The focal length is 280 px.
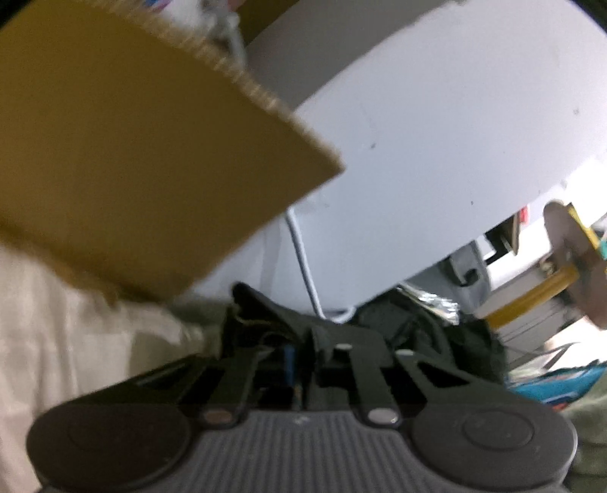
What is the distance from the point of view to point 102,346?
157mm

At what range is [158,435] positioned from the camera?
0.049m

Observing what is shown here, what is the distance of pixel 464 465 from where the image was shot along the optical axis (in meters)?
0.038

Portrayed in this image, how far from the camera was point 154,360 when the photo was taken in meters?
0.186

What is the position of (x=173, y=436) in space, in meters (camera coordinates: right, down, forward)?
(-0.029, 0.039, 0.050)

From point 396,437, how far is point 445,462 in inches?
0.52

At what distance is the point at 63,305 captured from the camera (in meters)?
0.154

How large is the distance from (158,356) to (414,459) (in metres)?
0.202

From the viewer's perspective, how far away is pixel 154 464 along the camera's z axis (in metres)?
0.040

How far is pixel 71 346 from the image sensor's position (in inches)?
5.56

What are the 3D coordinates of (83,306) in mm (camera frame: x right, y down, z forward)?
(-166, 31, 162)

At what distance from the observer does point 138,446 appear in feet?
0.143

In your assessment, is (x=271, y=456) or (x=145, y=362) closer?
(x=271, y=456)

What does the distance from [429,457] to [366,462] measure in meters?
0.014

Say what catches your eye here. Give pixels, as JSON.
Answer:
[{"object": "white cable", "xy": [304, 266]}]

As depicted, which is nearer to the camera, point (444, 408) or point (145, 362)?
point (444, 408)
